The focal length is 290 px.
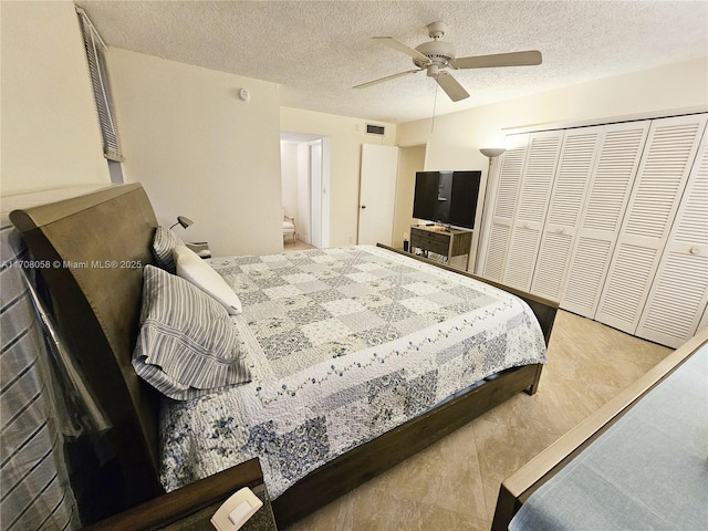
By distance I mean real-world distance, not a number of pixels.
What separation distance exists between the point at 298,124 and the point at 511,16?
3133 mm

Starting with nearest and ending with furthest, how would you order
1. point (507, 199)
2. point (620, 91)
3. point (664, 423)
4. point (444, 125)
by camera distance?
point (664, 423) < point (620, 91) < point (507, 199) < point (444, 125)

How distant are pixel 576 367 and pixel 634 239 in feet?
4.53

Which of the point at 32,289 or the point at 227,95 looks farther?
the point at 227,95

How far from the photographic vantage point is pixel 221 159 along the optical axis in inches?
121

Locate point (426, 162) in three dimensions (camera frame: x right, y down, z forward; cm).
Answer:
(116, -166, 459)

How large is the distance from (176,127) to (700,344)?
408cm

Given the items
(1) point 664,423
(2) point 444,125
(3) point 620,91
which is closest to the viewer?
(1) point 664,423

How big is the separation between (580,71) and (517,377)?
2.73 m

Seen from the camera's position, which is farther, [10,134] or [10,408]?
[10,134]

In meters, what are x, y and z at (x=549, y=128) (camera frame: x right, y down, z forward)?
(2.09, -1.46, 3.07)

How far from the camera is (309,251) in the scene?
265cm

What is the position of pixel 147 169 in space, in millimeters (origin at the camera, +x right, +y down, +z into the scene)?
(-2016, -935, 2803)

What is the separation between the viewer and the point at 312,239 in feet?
18.6

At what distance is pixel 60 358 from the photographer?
0.67m

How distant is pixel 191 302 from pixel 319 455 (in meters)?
0.73

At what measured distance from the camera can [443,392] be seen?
139cm

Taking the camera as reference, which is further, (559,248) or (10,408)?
(559,248)

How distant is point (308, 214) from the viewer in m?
5.73

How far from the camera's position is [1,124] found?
0.95 meters

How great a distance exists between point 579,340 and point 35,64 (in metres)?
4.01

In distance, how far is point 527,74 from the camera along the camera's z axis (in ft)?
8.71

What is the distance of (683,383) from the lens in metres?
1.08
